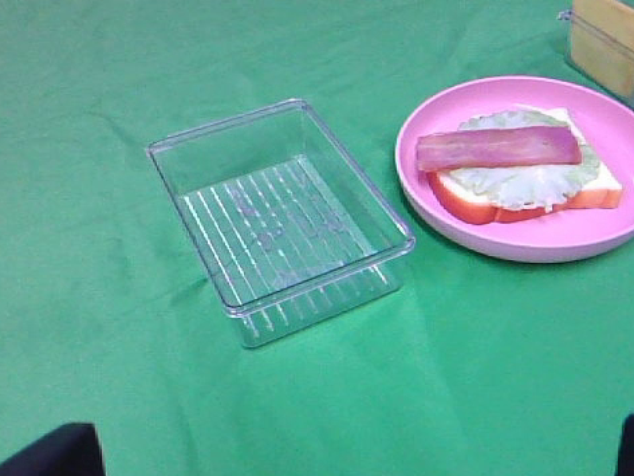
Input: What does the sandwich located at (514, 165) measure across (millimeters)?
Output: Probably around 133 millimeters.
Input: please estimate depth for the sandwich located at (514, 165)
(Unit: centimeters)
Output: Its depth is about 51.0 centimeters.
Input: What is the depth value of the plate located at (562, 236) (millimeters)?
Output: It's roughly 493 millimeters from the lens.
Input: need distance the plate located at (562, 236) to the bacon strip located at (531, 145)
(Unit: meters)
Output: Just about 0.079 meters.
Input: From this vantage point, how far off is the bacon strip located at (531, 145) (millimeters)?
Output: It's 518 millimeters away.
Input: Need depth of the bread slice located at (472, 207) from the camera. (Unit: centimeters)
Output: Roughly 49.7 centimeters.
